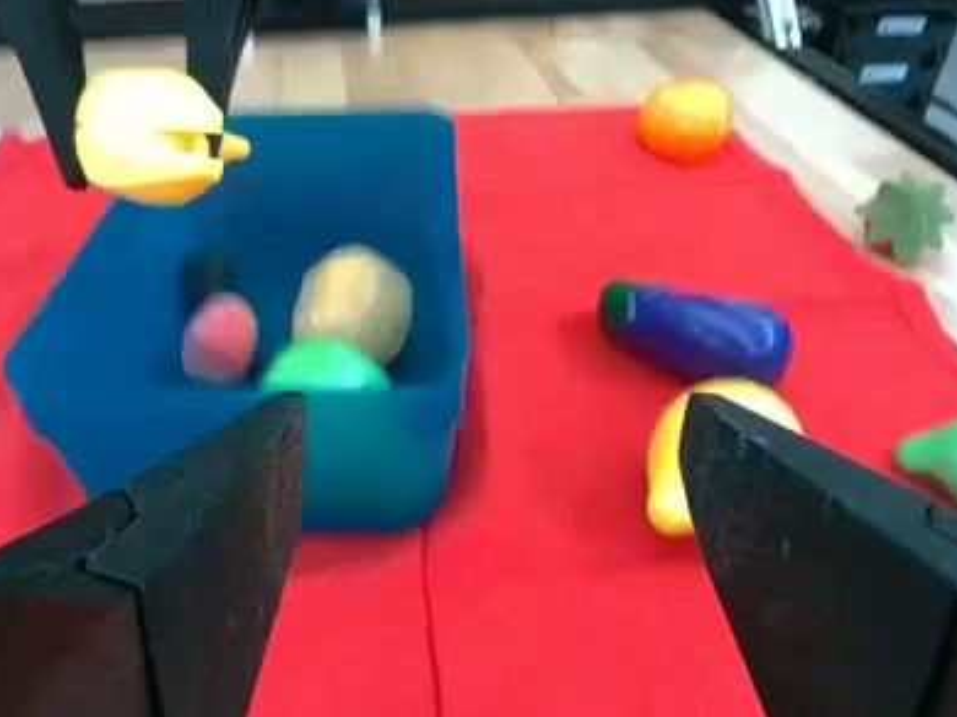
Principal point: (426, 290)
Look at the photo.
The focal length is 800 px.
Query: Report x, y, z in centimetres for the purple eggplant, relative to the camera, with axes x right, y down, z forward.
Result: [10.0, 1.6, 28.4]
